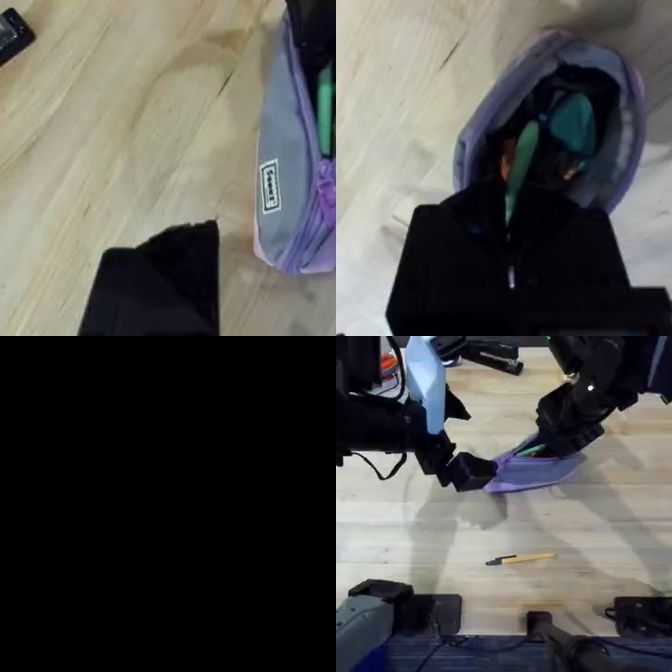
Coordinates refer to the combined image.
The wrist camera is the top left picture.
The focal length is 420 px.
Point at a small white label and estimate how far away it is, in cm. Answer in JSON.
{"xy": [270, 186], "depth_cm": 32.0}
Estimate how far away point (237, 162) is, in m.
0.382
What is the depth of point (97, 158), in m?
0.399
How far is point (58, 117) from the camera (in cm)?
41.3
